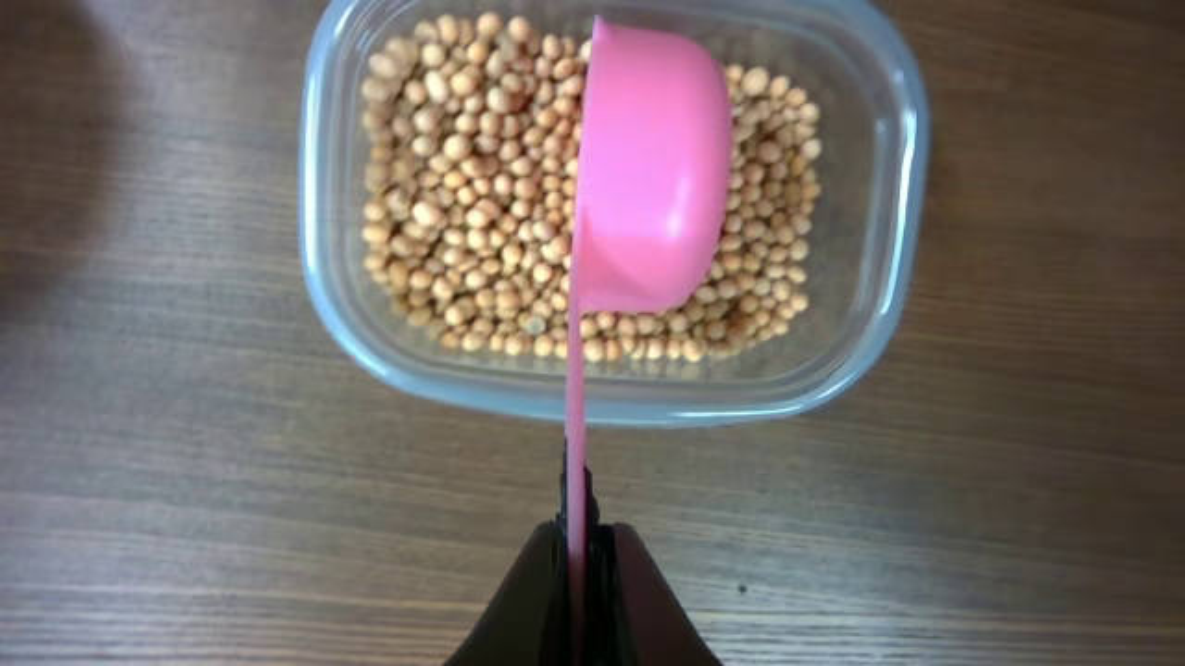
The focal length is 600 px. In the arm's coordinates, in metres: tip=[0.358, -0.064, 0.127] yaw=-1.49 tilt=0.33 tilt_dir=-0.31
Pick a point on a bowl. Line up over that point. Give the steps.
Bowl: pixel (828, 43)
Where the gripper would land: (585, 552)
Error right in the picture ≈ 0.074 m
Error up in the picture ≈ 0.104 m
Picture right, in the arm's axes = (cos(yaw), sin(yaw)) = (cos(-1.49), sin(-1.49)) = (0.081, -0.997)
Picture up, in the arm's axes = (-sin(yaw), cos(yaw)) = (0.997, 0.081)
Move = error right × picture right + error up × picture up = 0.074 × (0.081, -0.997) + 0.104 × (0.997, 0.081) = (0.110, -0.065) m
Target = tip + move = (0.358, -0.064) + (0.110, -0.065) = (0.468, -0.129) m
Length of the move = √(0.110² + (-0.065)²) = 0.128 m
Lined up already (within 0.02 m)? 0.128 ≥ 0.02, so no
